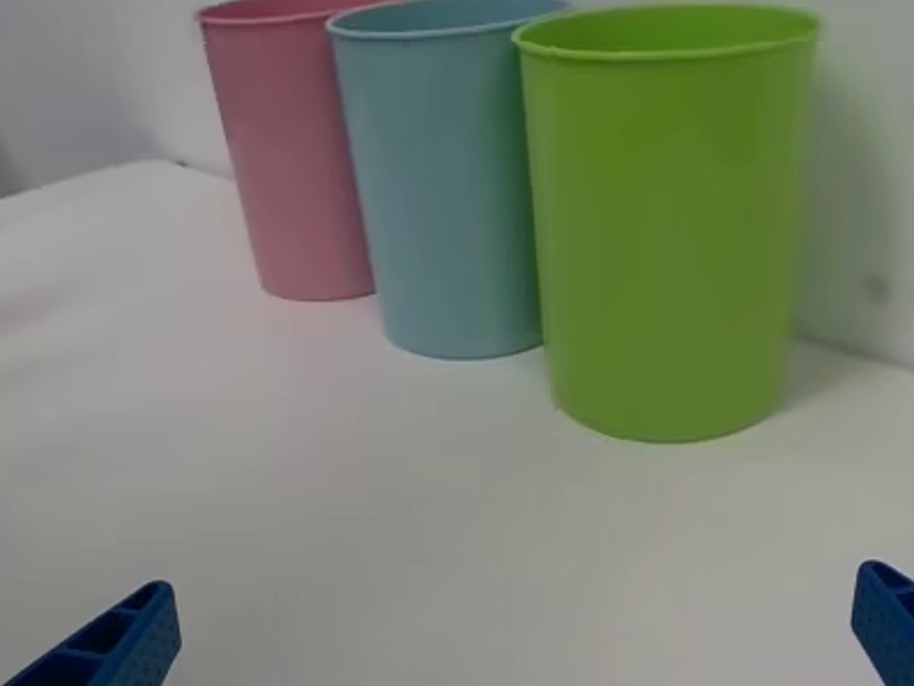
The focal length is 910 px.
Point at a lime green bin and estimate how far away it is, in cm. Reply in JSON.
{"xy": [668, 180], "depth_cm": 44.7}
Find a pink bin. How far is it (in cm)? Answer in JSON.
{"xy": [277, 88], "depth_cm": 64.9}
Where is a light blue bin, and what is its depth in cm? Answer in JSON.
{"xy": [433, 118], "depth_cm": 54.9}
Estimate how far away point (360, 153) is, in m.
0.595
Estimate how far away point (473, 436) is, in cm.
54.8
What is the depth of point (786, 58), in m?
0.426
